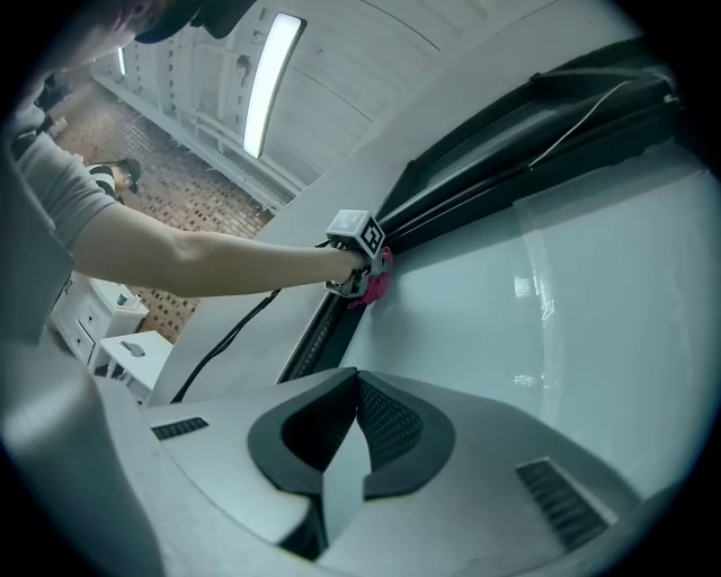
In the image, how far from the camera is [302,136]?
130.8 centimetres

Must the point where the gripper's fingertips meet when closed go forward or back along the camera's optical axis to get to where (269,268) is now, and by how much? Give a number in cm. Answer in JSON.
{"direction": "forward", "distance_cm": 10.1}

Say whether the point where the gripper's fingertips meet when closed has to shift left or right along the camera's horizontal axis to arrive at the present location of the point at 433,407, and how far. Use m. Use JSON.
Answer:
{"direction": "right", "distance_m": 0.039}

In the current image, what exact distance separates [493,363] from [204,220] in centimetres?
220.7

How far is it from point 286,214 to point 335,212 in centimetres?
17.8

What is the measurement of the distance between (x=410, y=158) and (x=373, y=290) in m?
1.11

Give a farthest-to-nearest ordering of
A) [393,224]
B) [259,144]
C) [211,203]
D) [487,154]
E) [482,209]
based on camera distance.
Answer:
[211,203], [259,144], [393,224], [482,209], [487,154]

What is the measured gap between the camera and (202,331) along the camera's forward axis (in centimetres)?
30.7

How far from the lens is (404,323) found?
0.32 metres

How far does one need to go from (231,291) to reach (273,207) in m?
1.98

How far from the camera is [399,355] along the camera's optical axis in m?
0.28

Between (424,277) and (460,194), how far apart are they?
0.615 ft

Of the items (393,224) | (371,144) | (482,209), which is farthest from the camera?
(371,144)

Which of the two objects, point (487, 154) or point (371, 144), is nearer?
point (487, 154)

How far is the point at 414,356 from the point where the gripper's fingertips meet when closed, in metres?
0.19

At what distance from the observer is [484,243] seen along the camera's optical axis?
0.875ft

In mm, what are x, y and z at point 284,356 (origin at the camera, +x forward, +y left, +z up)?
(398, 186, -188)

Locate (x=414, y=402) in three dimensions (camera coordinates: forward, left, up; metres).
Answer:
(0.063, -0.025, -0.052)

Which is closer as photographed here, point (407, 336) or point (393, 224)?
point (407, 336)

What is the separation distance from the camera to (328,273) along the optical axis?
279 mm

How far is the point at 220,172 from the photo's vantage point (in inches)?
57.68

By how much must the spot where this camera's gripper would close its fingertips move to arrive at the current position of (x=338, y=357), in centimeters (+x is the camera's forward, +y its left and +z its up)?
(29.5, 3.9, -13.2)

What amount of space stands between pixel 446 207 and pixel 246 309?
0.52 m

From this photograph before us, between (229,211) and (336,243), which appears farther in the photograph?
(229,211)

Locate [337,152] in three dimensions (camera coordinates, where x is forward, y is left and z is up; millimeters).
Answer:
(1354, 181, 1225)

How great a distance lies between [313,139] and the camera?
1.30m

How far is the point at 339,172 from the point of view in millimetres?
652
